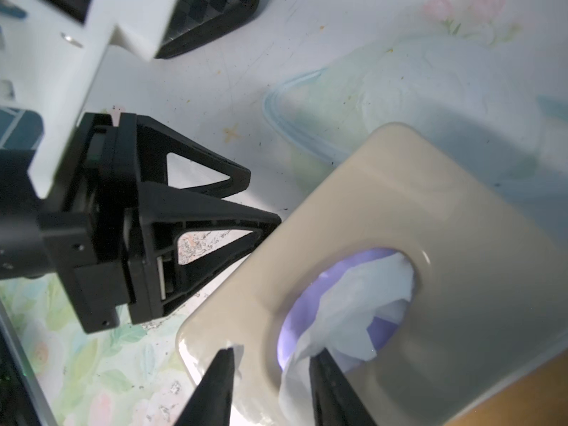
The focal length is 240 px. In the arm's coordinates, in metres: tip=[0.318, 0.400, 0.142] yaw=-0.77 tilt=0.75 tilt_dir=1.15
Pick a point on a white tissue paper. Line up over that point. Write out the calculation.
White tissue paper: pixel (386, 274)
Where the gripper would land: (279, 344)
Error right in the image ≈ 0.049 m
Error up in the image ≈ 0.031 m
Image right, in the arm's axes = (cos(yaw), sin(yaw)) = (cos(-0.77), sin(-0.77)) = (0.718, -0.696)
Image up, in the arm's axes = (-sin(yaw), cos(yaw)) = (0.696, 0.718)
Move = error right · image right + error up · image up = 0.049 · (0.718, -0.696) + 0.031 · (0.696, 0.718) = (0.057, -0.012) m
Goal = tip + move = (0.318, 0.400) + (0.057, -0.012) = (0.375, 0.388) m
Length of the move = √(0.057² + (-0.012)²) = 0.058 m
Already lined up (within 0.02 m)? 0.058 ≥ 0.02, so no
